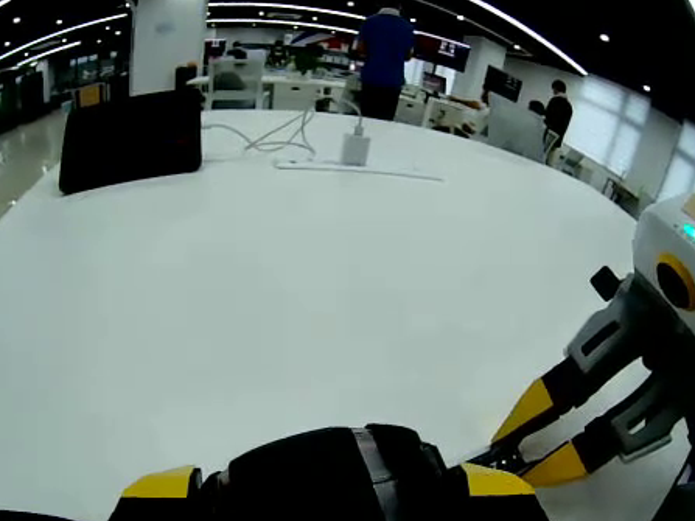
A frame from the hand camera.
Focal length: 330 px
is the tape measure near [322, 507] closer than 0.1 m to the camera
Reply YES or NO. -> YES
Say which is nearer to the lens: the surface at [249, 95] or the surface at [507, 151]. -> The surface at [507, 151]
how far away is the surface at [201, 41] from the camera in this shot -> 4.01 m
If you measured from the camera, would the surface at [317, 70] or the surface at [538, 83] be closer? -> The surface at [317, 70]
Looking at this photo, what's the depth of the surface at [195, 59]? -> 4.13 m
